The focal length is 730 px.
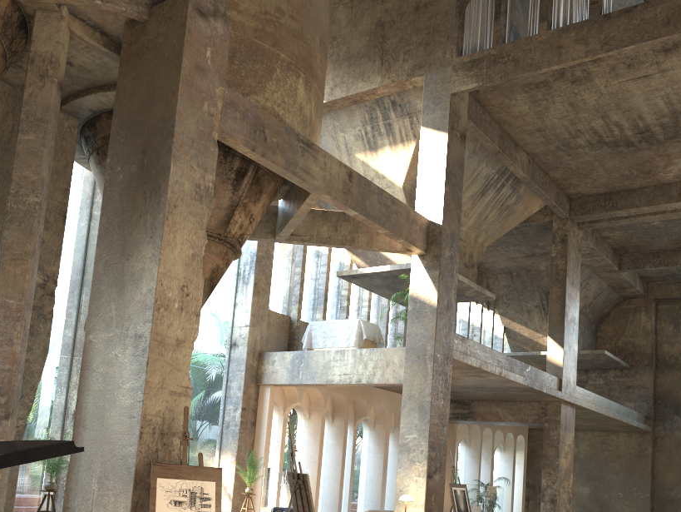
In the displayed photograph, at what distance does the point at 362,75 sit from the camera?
627 inches

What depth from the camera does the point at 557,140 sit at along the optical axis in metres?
17.2

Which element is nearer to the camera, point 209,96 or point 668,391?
point 209,96

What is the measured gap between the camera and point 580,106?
15.7 metres

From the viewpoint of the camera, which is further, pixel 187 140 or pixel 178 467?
pixel 187 140

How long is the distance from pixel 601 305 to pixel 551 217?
26.6 feet

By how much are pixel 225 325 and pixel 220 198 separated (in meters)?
47.2

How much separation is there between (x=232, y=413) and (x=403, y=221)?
5761 millimetres

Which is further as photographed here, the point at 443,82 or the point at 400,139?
the point at 400,139

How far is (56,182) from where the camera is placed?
10.6 metres

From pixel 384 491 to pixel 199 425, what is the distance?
40929 millimetres

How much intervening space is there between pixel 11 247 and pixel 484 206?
13069 millimetres

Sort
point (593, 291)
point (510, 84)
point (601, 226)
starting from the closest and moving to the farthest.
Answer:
point (510, 84) → point (601, 226) → point (593, 291)

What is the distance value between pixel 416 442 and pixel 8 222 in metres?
7.81

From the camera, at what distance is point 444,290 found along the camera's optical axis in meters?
13.6

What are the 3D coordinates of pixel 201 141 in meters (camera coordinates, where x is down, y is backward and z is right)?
(-1.19, -8.04, -1.48)

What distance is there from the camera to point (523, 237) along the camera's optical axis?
22.0m

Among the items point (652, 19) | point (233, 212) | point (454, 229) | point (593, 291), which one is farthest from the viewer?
point (593, 291)

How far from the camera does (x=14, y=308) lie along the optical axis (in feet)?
24.9

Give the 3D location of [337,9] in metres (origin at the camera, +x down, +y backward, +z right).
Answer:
(-5.26, -16.90, -0.08)

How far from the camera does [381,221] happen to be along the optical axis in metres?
12.5

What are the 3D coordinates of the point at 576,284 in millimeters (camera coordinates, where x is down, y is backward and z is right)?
(791, -20347, 6502)

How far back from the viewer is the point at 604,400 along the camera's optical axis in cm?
2212
